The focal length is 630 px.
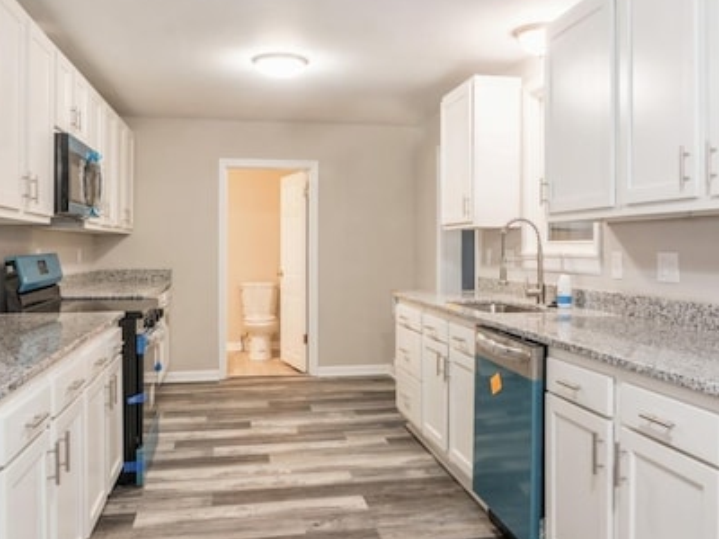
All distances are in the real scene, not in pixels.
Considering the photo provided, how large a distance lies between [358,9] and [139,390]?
89.6 inches

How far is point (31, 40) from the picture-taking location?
284cm

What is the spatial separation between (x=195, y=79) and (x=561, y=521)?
12.1 ft

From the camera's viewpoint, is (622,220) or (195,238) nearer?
(622,220)

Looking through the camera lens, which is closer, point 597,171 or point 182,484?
point 597,171

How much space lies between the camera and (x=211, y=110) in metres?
5.47

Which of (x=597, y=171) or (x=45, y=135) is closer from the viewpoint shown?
(x=597, y=171)

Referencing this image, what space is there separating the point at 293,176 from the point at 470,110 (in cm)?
275

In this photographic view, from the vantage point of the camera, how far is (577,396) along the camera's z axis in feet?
6.79

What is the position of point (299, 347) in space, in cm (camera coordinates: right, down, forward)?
(-59, 77, 627)

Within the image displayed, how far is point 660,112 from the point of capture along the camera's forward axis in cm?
212

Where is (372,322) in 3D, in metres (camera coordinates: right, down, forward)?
(0.13, 0.51, 6.11)

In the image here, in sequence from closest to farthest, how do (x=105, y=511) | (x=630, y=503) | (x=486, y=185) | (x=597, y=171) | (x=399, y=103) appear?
(x=630, y=503), (x=597, y=171), (x=105, y=511), (x=486, y=185), (x=399, y=103)

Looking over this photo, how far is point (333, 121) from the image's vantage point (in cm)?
590

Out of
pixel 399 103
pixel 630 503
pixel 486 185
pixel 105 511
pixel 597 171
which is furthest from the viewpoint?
pixel 399 103

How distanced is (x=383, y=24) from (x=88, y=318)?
210 cm

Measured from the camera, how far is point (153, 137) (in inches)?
226

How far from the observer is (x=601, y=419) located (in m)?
1.93

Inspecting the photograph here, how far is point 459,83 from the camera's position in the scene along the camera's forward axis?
459 centimetres

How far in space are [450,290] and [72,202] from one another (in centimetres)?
292

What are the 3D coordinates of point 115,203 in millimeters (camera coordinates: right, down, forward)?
(-1826, -493, 4794)

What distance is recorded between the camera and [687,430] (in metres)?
1.56

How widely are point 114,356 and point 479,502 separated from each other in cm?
189
